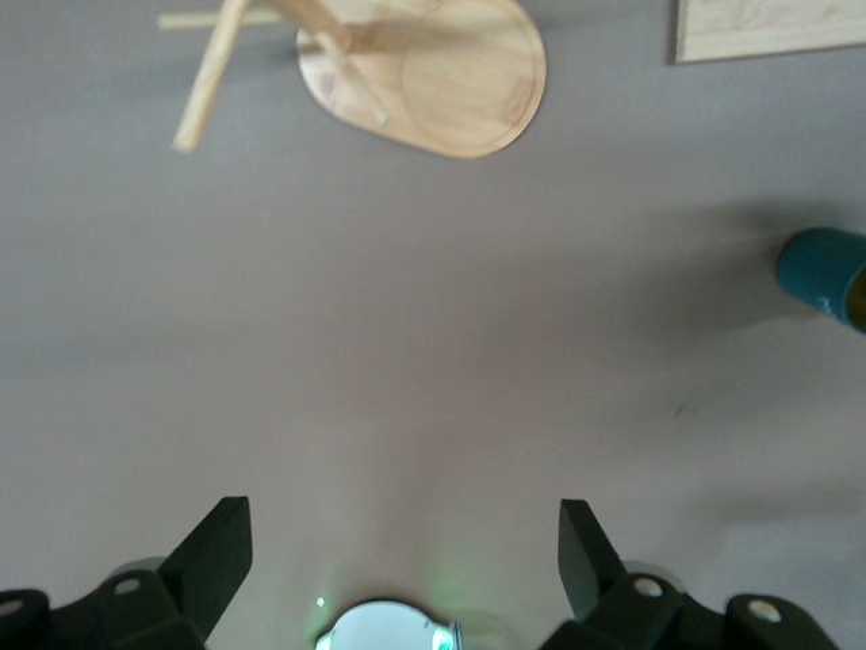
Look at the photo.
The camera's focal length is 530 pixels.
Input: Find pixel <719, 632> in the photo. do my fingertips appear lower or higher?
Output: Higher
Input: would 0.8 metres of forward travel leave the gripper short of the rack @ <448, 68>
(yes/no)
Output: No
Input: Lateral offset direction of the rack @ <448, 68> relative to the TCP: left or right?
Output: Right
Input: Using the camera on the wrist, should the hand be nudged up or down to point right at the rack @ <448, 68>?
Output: Up
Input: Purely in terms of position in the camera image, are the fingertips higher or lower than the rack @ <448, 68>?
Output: Lower
